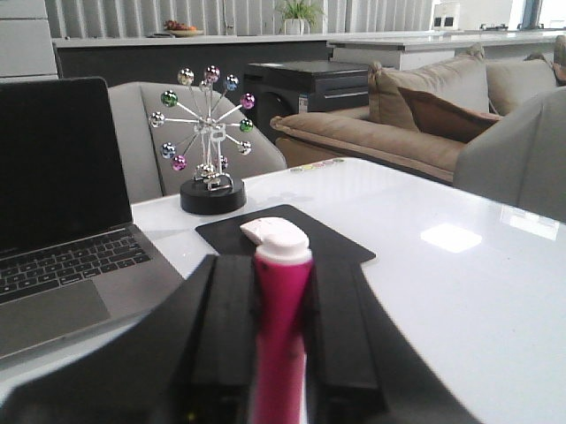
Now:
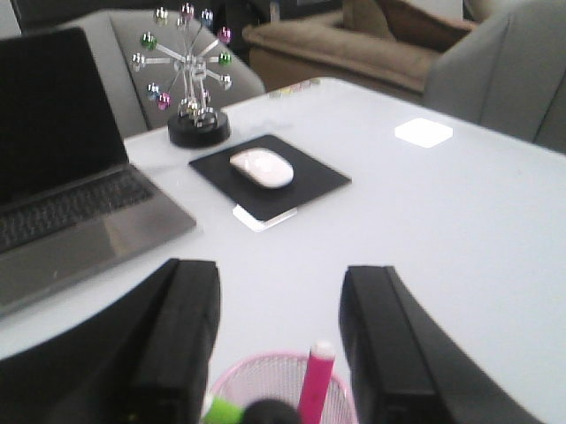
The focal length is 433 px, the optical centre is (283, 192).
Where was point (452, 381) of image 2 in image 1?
on the gripper
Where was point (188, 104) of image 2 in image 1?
[204, 168]
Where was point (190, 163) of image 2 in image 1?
[198, 228]
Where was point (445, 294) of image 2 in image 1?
[496, 396]
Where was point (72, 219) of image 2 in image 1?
[55, 277]
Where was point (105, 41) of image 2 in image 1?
[132, 110]
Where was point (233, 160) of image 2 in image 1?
[243, 225]
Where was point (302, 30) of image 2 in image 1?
[328, 121]
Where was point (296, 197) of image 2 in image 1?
hidden
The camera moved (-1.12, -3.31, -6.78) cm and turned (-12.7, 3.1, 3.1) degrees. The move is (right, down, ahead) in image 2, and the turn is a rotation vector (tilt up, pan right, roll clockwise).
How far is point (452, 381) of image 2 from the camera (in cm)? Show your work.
Same point in image 1: it moves with the camera, so can't triangulate
Depth by eye ≈ 7.3 cm
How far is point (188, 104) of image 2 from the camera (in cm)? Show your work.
Same point in image 1: (204, 168)
Lens distortion: small
Without the rotation = (204, 168) rotated by (12.7, -3.1, -3.1) degrees = (172, 73)
Shift in y = 73 - 104 = -31 px
Pixels from centre = 73 - 192 = -119 px
Depth = (focal length * move down - pixels from centre * move ahead) / shift = (433 * (-3.31) - (-119) * (-6.78)) / (-31) = (-1433.23 - 806.82) / (-31) = -2240.05 / (-31) = 72.3 cm
